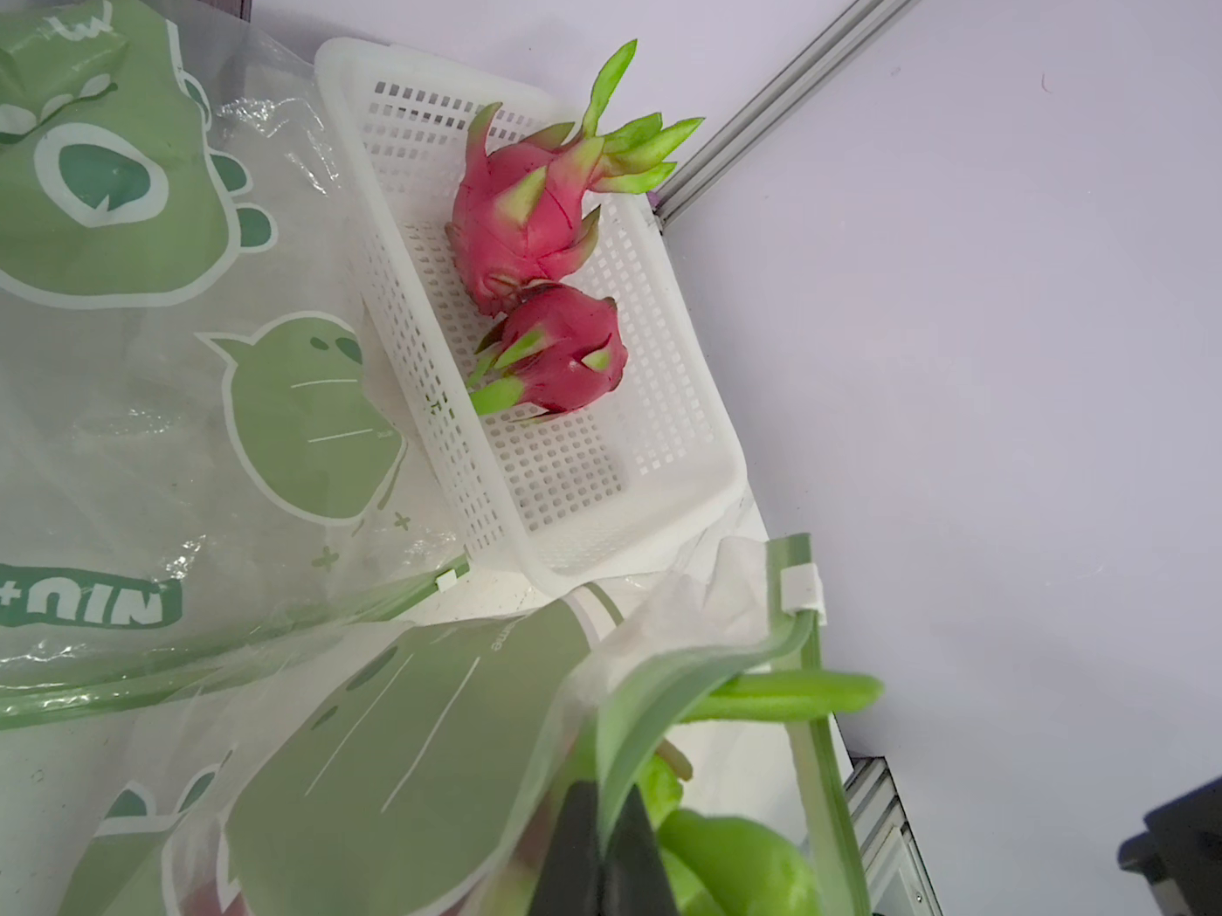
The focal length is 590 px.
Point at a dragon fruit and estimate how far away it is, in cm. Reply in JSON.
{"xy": [554, 349], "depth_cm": 42.6}
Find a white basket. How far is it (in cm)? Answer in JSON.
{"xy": [577, 495], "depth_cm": 50.9}
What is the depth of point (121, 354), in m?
0.239
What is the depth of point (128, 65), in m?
0.250
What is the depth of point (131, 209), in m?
0.242
